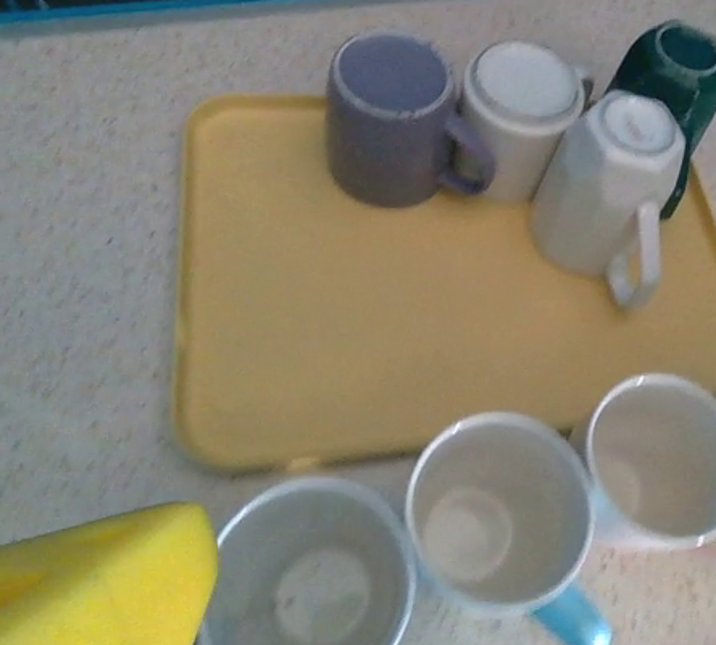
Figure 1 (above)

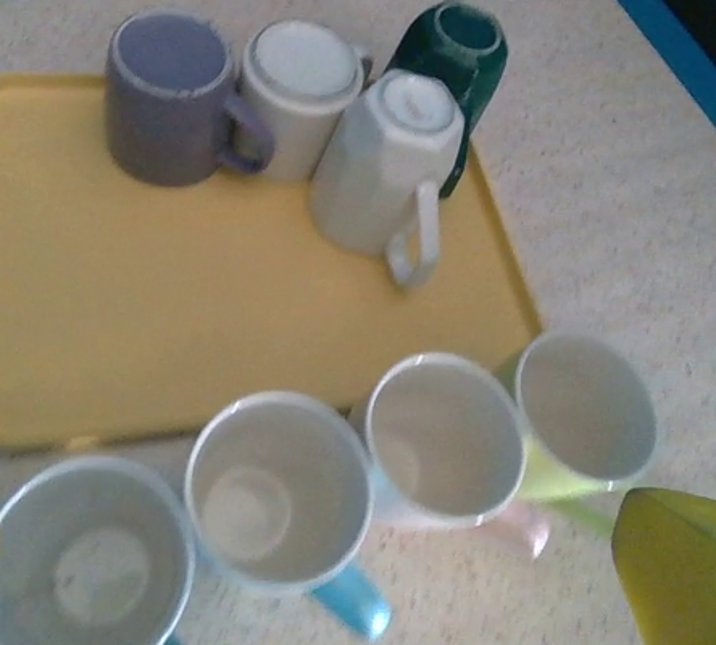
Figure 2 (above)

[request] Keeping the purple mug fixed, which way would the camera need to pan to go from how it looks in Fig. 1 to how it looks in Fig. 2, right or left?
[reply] right
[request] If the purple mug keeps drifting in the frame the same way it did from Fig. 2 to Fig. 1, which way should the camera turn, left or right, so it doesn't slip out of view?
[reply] right
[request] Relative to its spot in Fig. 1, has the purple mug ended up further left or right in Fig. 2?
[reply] left
